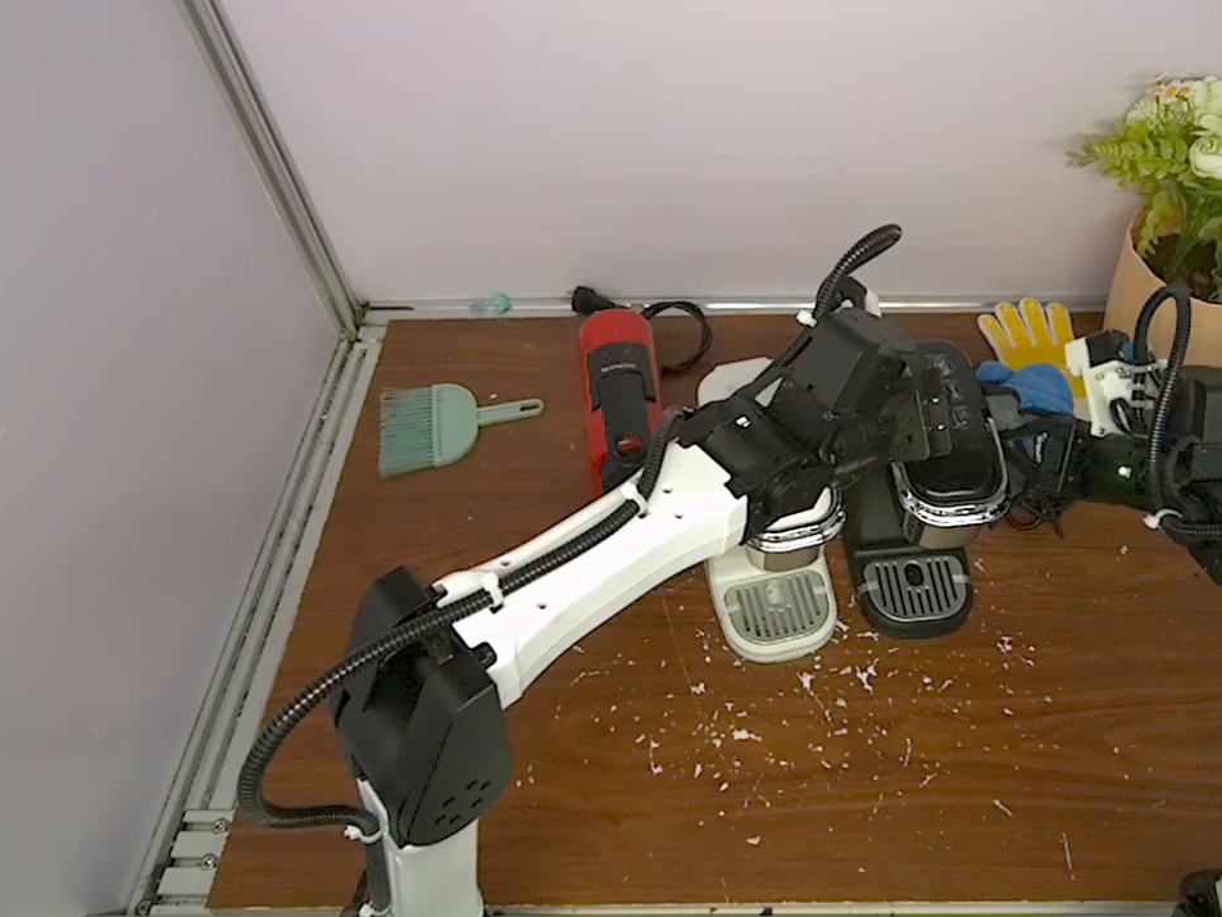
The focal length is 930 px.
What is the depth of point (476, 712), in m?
0.44
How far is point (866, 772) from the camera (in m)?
0.86
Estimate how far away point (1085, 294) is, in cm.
125.0
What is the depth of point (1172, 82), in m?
0.94
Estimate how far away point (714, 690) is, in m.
0.90
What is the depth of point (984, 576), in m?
0.98
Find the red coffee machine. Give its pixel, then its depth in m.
(622, 364), 0.913 m
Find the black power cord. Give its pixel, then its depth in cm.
(582, 299), 124.2 cm
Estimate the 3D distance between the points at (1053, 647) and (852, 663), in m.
0.20
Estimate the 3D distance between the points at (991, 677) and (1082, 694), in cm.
8.7
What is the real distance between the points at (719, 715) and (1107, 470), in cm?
42.3
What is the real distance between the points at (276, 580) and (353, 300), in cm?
41.0
